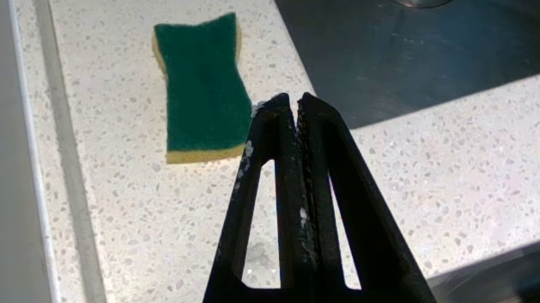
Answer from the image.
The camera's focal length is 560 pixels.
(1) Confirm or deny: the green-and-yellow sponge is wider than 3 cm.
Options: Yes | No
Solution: Yes
